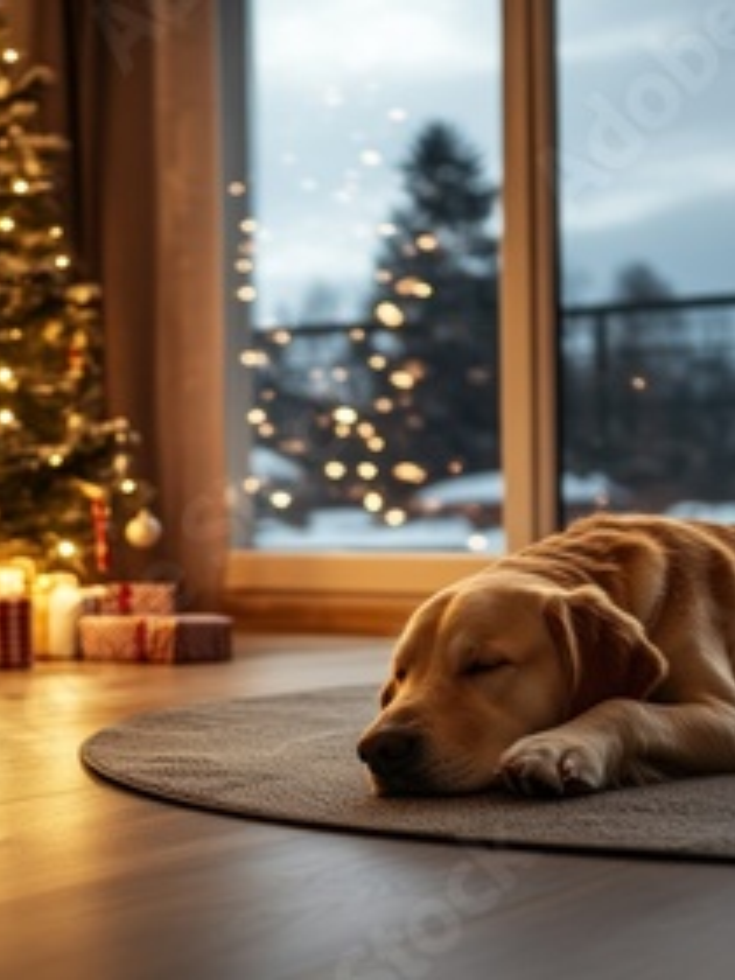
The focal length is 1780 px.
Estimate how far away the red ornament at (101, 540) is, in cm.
464.1
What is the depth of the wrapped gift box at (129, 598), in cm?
429.3
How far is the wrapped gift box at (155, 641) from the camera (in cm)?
402.3
